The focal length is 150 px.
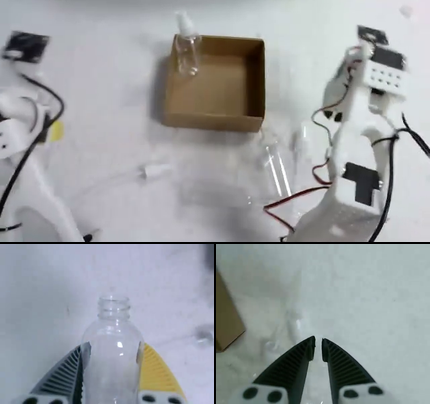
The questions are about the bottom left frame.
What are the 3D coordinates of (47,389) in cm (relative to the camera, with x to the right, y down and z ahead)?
(-3.9, 4.3, 10.0)

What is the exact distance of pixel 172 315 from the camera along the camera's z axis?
0.727ft

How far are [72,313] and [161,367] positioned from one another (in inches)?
6.95

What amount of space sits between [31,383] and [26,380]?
0.039 ft

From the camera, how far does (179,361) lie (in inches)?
8.93

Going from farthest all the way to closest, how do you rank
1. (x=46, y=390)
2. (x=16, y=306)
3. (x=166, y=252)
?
(x=16, y=306)
(x=166, y=252)
(x=46, y=390)

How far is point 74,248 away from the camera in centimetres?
24.2

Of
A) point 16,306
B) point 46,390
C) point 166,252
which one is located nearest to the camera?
point 46,390

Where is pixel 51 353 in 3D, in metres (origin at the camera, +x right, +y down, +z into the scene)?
(-0.100, 0.052, 0.271)

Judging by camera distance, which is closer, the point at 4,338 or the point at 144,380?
the point at 144,380

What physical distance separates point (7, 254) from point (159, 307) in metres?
0.276

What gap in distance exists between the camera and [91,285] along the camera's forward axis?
24.2 centimetres

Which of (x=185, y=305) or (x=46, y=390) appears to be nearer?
(x=46, y=390)

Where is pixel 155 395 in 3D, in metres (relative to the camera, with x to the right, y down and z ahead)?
(0.030, 0.044, 0.093)

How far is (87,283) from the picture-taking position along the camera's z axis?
0.798 ft

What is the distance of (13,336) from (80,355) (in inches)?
8.26

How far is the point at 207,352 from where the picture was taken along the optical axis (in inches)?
8.55

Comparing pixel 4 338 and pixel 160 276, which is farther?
pixel 4 338

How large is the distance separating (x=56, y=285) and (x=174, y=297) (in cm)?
18.8

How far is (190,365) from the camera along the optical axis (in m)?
0.224

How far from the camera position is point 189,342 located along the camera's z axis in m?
0.221

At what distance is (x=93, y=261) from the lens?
23.8 centimetres

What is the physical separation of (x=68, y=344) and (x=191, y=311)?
0.200m
